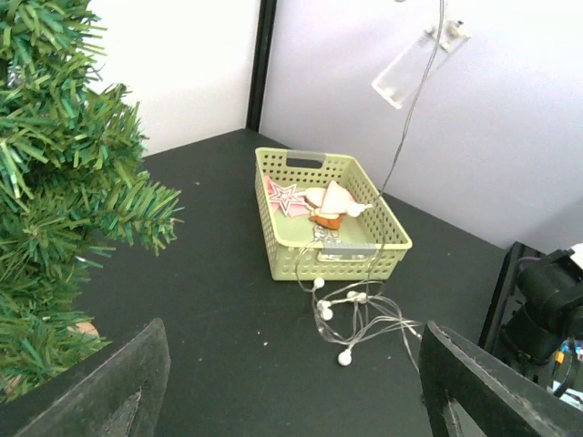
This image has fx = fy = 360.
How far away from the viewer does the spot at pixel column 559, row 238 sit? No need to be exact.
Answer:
Approx. 71 centimeters.
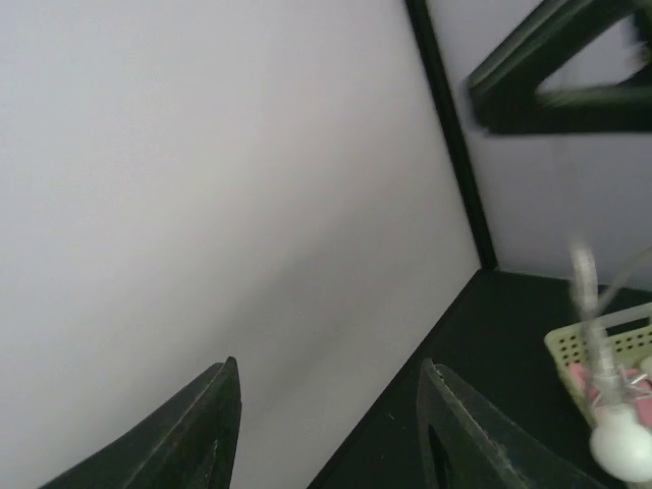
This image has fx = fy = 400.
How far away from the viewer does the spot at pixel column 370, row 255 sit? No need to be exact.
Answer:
Approx. 69 centimeters.
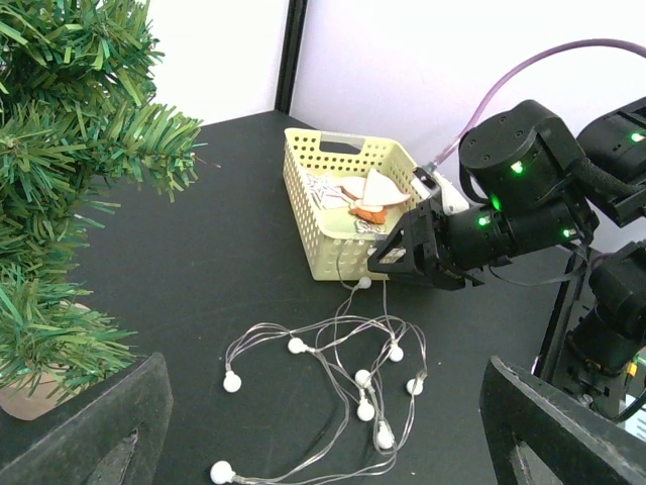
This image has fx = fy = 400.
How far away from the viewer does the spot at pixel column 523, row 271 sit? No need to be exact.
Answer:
Approx. 62 centimeters.
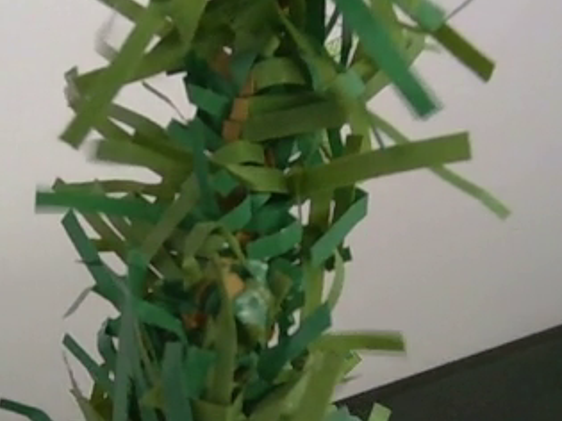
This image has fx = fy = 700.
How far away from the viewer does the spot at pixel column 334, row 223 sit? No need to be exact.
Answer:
Approx. 10 centimeters.
